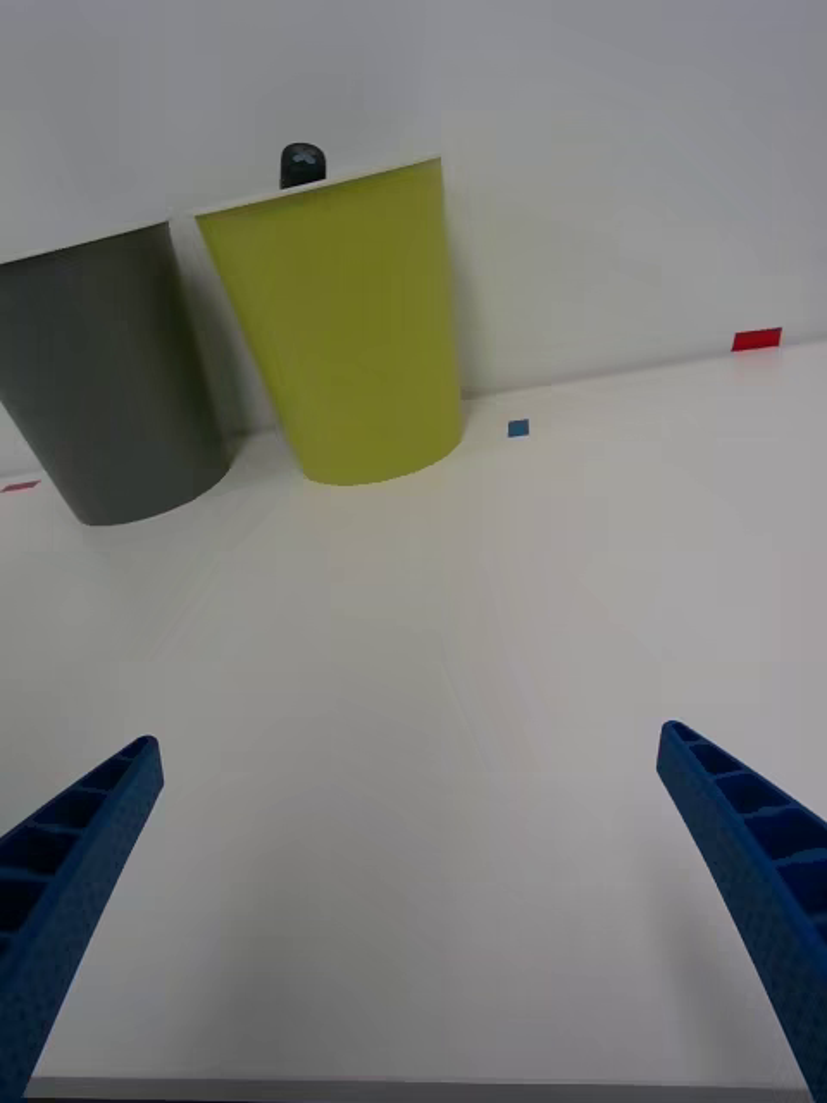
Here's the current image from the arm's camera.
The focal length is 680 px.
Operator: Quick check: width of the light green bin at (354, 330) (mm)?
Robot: 169mm, roughly.
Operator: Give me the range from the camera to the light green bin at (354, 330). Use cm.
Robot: About 50.8cm from the camera.
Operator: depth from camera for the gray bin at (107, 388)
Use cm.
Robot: It's 54.7cm away.
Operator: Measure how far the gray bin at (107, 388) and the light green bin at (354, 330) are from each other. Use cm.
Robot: About 21.1cm, straight-line.
